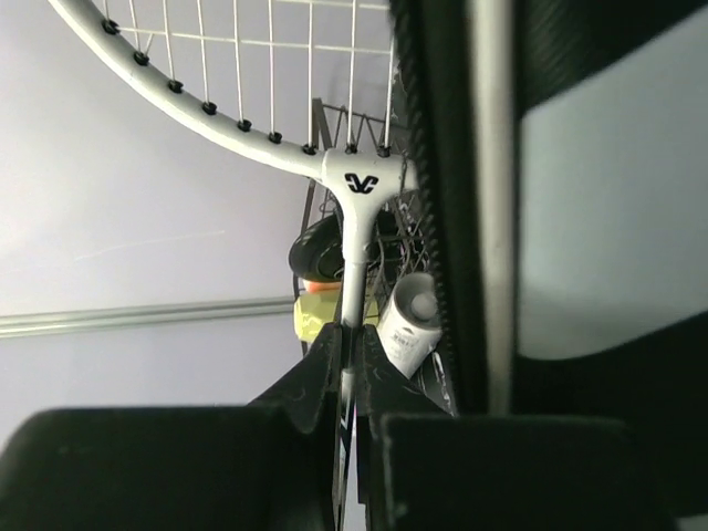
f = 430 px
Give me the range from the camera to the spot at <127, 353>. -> I'd estimate 819 mm.
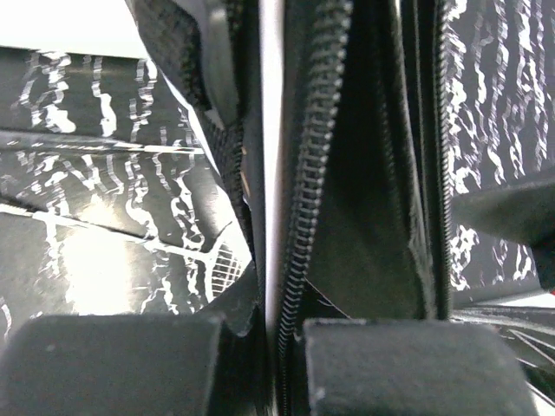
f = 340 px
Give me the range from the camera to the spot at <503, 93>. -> I'd estimate 608 mm.
